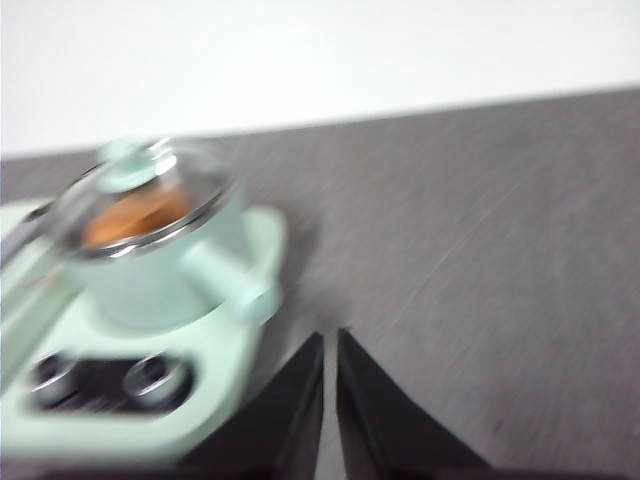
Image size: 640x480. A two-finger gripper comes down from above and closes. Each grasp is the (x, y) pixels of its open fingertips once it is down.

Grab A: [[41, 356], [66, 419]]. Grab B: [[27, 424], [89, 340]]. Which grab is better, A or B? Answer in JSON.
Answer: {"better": "A", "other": "blocked"}

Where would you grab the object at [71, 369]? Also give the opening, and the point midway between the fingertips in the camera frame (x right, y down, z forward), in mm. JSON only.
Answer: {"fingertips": [[22, 374], [100, 384]], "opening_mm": 74, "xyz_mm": [-203, 107, 344]}

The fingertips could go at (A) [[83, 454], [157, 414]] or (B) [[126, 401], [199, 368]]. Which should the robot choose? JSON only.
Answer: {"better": "B", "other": "misses"}

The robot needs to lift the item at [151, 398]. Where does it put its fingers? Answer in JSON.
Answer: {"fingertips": [[120, 385], [204, 377]]}

